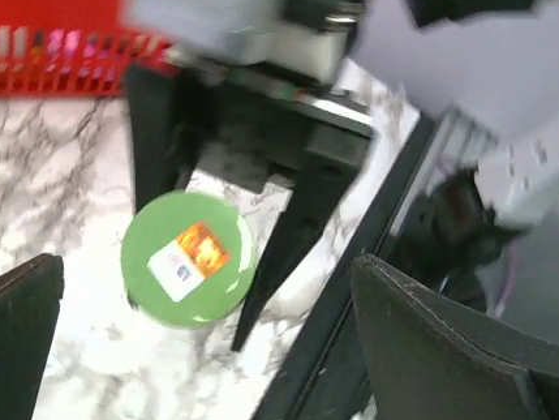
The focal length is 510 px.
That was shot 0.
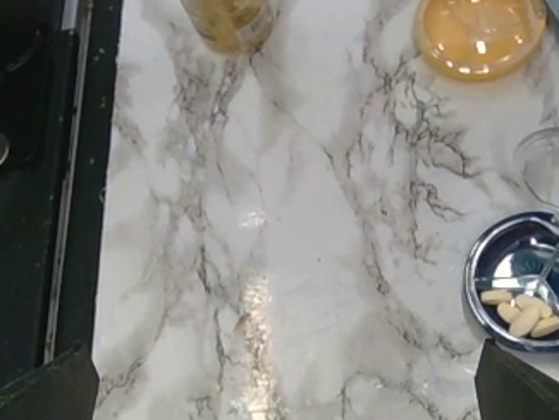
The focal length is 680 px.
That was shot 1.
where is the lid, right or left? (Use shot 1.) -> Right.
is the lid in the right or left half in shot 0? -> Left.
